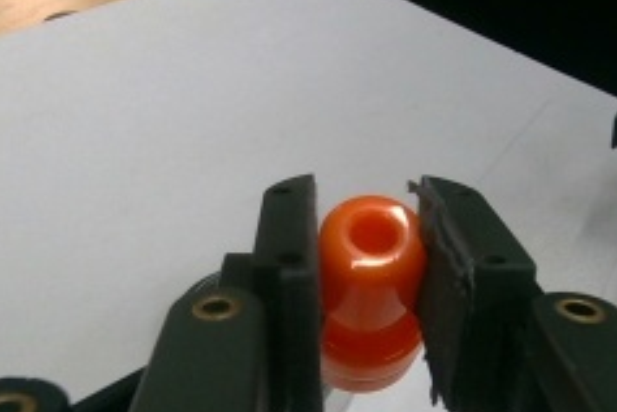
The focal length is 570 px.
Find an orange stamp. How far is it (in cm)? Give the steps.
Position in the image: (373, 293)
Endpoints: (370, 196), (377, 389)
Size in the image = sqrt((377 - 370)**2 + (389 - 196)**2) = 193 px
Actual size ~ 3.7 cm
Depth = focal length * actual size / size in the image = 570 * 3.7 / 193 = 10.9 cm
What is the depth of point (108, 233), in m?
0.262
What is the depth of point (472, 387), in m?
0.087
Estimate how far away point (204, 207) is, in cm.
28.7
